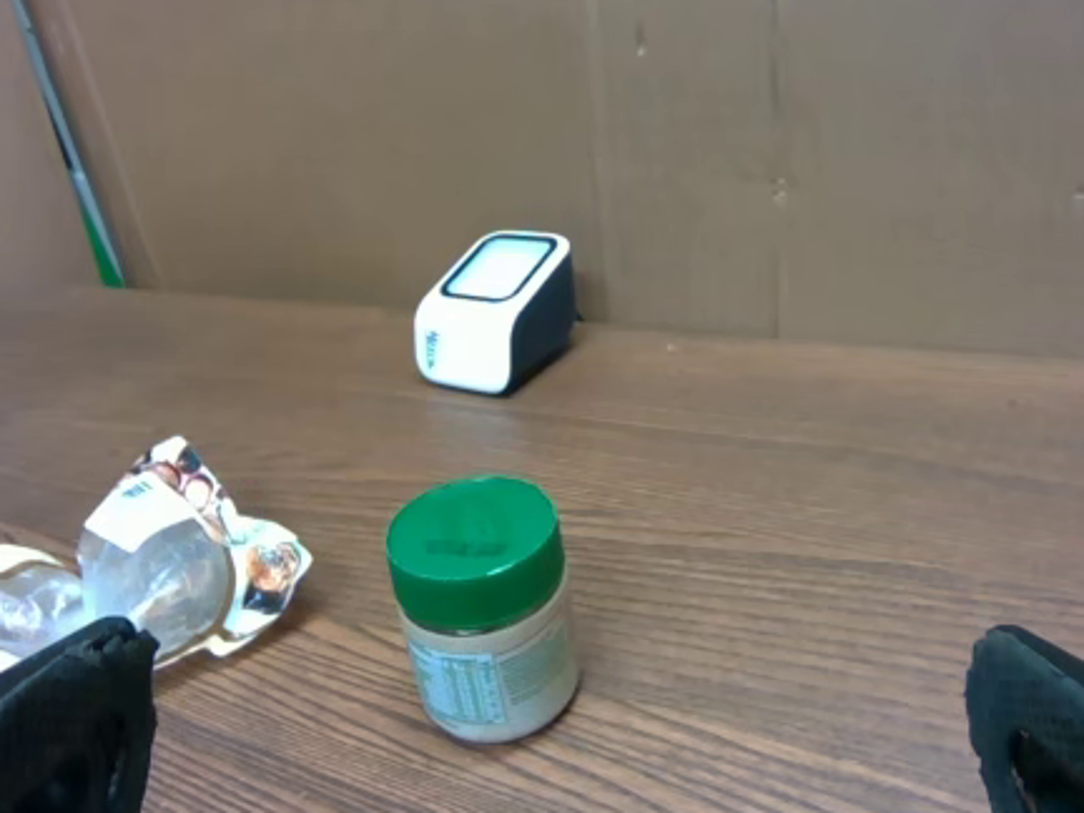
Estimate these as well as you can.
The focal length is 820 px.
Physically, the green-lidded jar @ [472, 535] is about 101 mm in length.
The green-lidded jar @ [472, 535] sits 305 mm from the camera.
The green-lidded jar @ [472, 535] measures 61 mm across.
